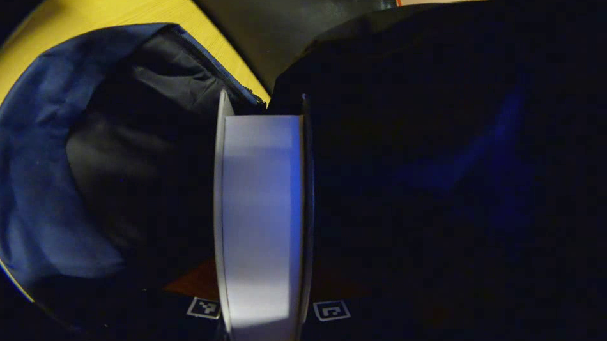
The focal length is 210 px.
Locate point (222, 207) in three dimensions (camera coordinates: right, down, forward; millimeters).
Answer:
(-25, 13, 60)

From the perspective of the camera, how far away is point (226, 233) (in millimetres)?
59

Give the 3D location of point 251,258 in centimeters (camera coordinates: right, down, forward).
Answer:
(-1.6, 3.3, 6.1)

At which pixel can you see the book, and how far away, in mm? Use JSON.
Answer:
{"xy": [262, 218], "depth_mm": 63}

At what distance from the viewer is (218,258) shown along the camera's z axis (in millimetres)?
58

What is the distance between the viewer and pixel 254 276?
0.060m

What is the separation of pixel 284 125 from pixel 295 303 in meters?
0.075

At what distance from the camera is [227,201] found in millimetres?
61

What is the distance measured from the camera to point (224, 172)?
0.061 metres

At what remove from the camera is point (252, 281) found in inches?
2.35

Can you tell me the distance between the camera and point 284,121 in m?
0.068

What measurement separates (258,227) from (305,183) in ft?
0.073

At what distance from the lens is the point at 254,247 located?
2.41 inches

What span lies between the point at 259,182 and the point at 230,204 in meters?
0.012

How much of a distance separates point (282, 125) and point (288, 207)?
31 millimetres
